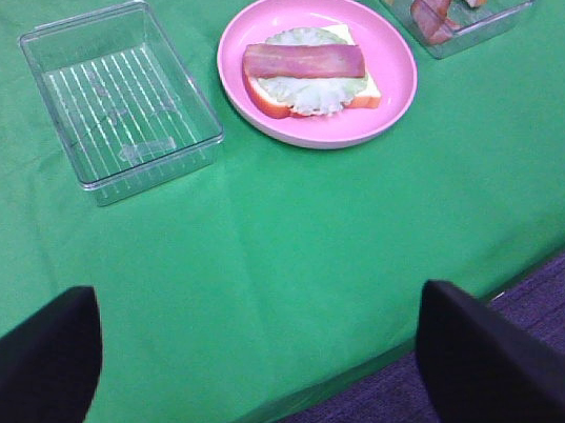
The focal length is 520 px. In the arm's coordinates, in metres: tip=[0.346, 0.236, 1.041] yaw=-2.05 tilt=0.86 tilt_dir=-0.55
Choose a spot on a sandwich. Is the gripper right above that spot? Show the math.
Sandwich: at (307, 72)
Spot straight below the gripper: (213, 421)
Error right in the image ~ 0.082 m
Error up in the image ~ 0.326 m
Image right, in the arm's axes = (cos(yaw), sin(yaw)) = (cos(-2.05), sin(-2.05)) = (-0.461, -0.887)
Image up, in the arm's axes = (-sin(yaw), cos(yaw)) = (0.887, -0.461)
Move = error right * image right + error up * image up = 0.082 * (-0.461, -0.887) + 0.326 * (0.887, -0.461) = (0.251, -0.223) m
New position = tip + move = (0.346, 0.236) + (0.251, -0.223) = (0.597, 0.013) m
Length of the move = sqrt(0.251**2 + (-0.223)**2) = 0.336 m
Lined up (within 0.02 m)? 0.336 >= 0.02, so no
